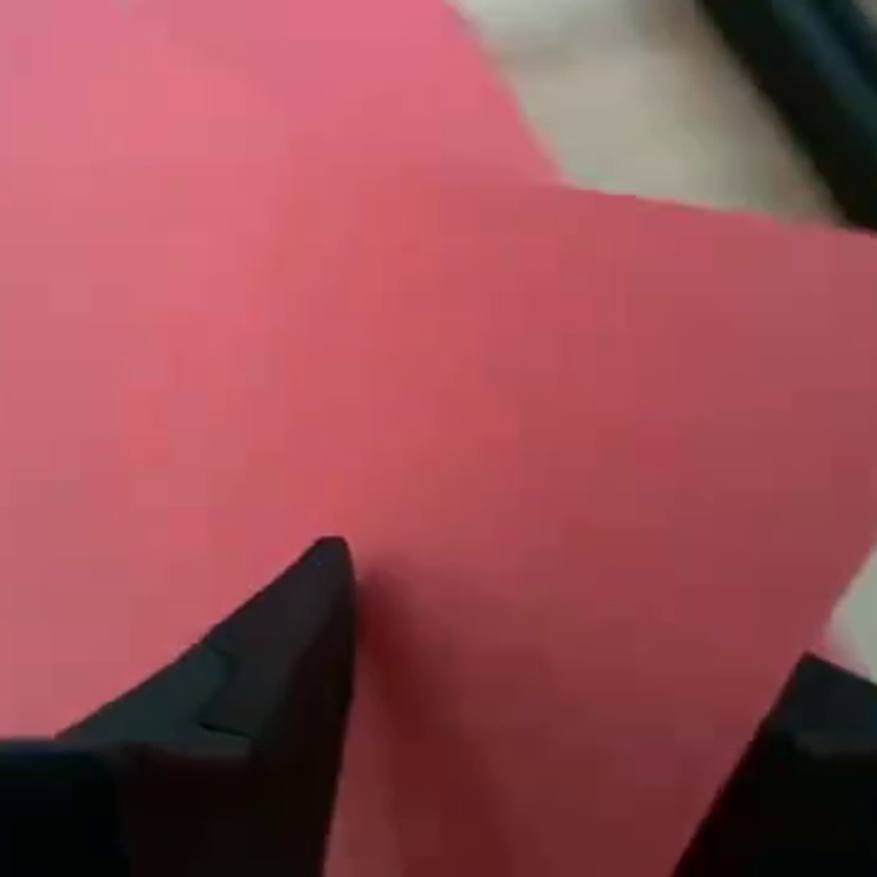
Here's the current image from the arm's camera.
The orange sheet at <69, 342> has a depth from the camera of 17.2 centimeters.
In the wrist camera view, aligning the jaws with the orange sheet at <69, 342> takes a move of 8.3 centimeters left and 1.6 centimeters up.
